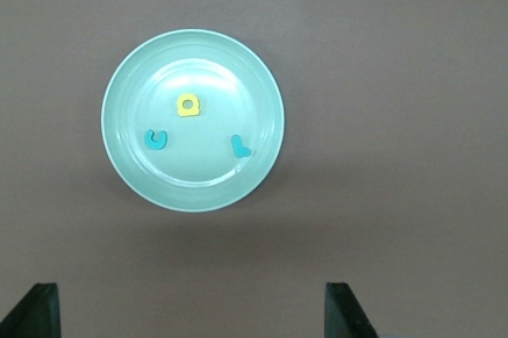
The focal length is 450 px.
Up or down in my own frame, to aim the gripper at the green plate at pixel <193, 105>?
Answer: up
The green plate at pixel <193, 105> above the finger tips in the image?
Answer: yes
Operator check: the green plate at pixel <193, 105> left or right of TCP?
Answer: left
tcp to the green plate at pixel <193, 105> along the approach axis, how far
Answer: around 34.5 centimetres
